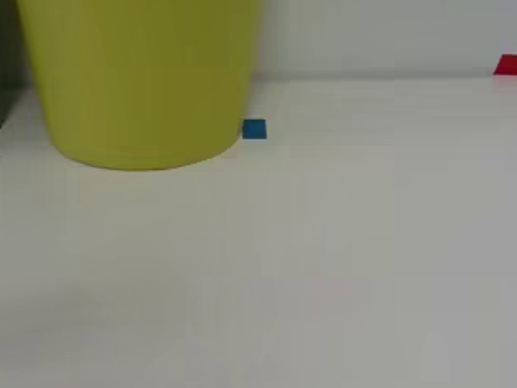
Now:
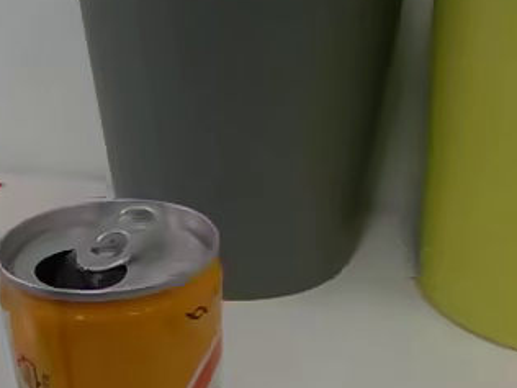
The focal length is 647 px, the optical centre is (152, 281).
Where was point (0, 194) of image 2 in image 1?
out of view
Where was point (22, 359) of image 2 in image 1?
out of view
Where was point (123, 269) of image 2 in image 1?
out of view
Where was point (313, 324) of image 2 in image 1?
out of view
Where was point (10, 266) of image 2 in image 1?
out of view
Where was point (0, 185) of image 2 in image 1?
out of view
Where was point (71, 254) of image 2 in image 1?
out of view
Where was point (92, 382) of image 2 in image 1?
out of view
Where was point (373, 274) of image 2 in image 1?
[18, 135]
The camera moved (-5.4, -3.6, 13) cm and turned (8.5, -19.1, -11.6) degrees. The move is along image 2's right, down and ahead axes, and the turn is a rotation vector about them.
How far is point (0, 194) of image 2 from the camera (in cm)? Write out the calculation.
Same point in image 1: out of view, so can't triangulate
Estimated depth ≈ 58.2 cm
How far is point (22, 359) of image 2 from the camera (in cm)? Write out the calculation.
Same point in image 1: out of view, so can't triangulate
Estimated depth ≈ 14.4 cm
